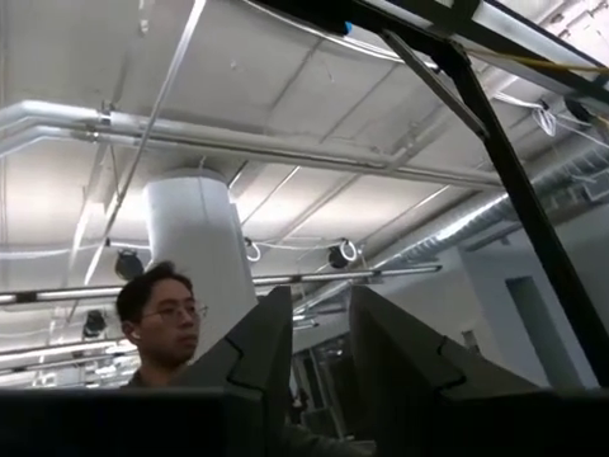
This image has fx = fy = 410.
Which of point (514,277) and point (588,23) is at the front, depth-wise? Reply in plain English.
Looks like point (588,23).
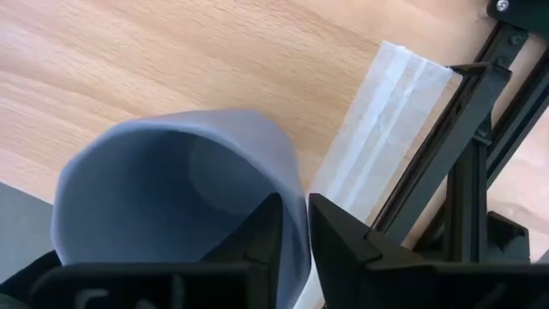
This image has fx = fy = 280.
Which of point (503,197) and point (45,196) is at the front, depth-wise? Reply in plain English.
Looks like point (45,196).
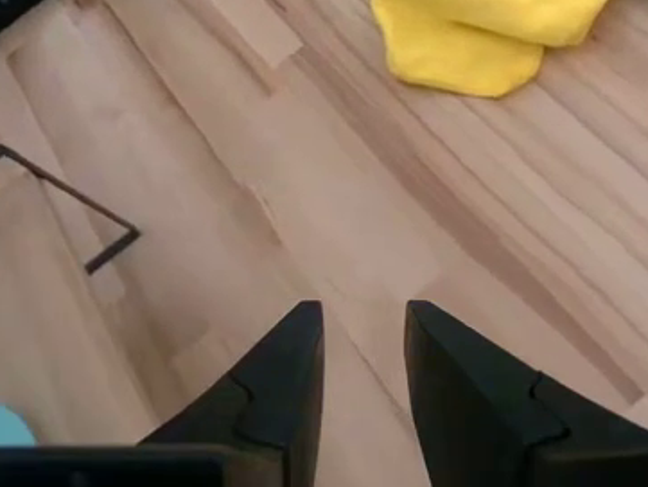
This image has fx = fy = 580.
Which of point (329,36) and point (591,87) is at the front, depth-wise? Reply in plain English.
Looks like point (591,87).
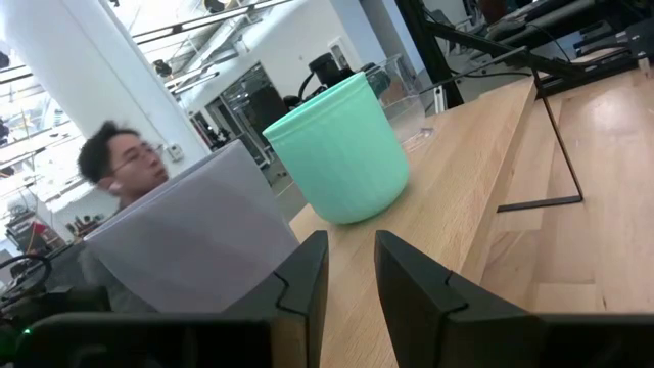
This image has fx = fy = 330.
Which of point (502,173) and point (68,98) is at the front, depth-wise? Reply in plain English.
Looks like point (502,173).
